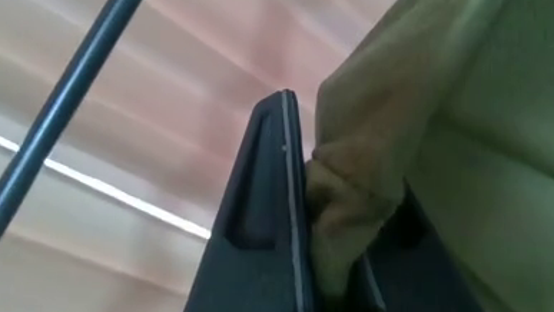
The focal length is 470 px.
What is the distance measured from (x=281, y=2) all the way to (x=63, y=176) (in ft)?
1.216

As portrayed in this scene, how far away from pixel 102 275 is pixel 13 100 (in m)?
0.247

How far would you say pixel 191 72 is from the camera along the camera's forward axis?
606mm

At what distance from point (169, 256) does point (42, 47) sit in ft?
1.024

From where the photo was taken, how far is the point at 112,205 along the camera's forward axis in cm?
58.8

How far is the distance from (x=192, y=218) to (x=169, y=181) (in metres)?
0.063

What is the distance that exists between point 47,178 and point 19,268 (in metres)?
0.116

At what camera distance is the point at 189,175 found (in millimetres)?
642

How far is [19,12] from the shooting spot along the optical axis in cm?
49.6

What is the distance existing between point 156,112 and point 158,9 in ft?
0.427

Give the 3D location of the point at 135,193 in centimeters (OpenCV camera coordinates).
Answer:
(-18.4, 4.8, 60.5)

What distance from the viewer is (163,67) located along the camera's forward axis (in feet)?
1.929

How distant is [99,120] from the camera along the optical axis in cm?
57.0

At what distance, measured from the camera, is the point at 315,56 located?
706 millimetres

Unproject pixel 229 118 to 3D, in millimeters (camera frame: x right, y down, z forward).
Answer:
(-65, -54, 646)

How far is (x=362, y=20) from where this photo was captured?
28.93 inches

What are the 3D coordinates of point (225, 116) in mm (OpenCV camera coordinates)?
(-71, -56, 643)

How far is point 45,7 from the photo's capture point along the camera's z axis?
508mm
